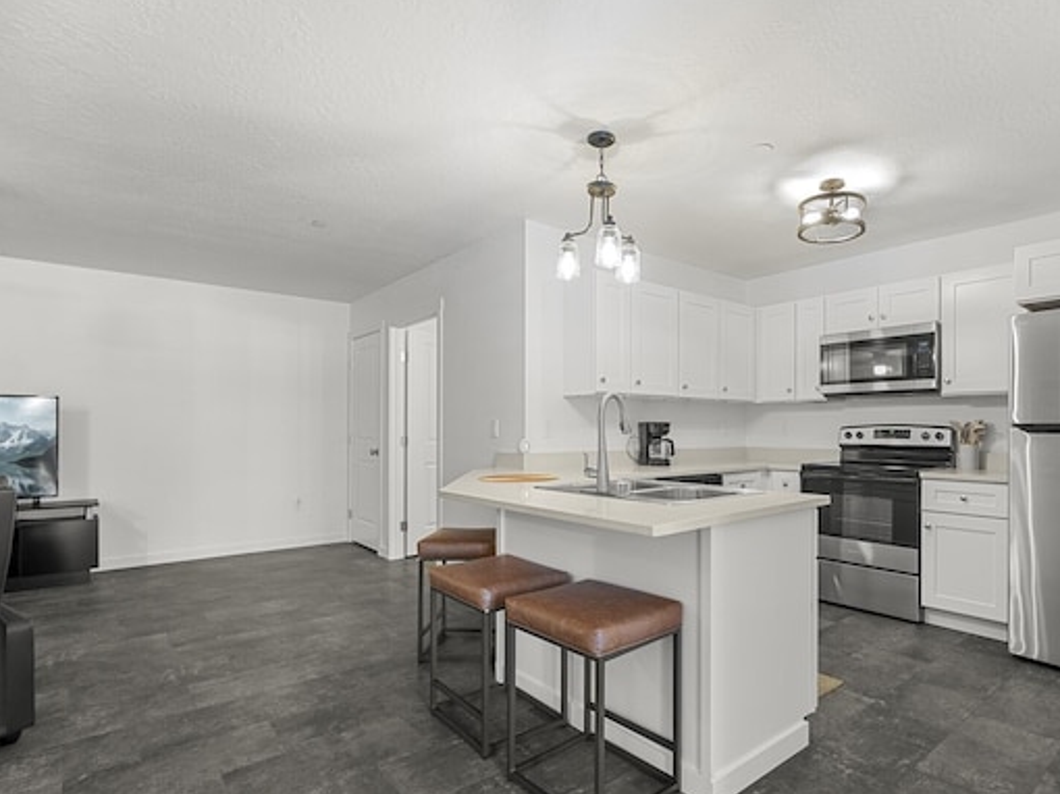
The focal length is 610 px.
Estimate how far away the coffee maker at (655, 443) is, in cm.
440.2
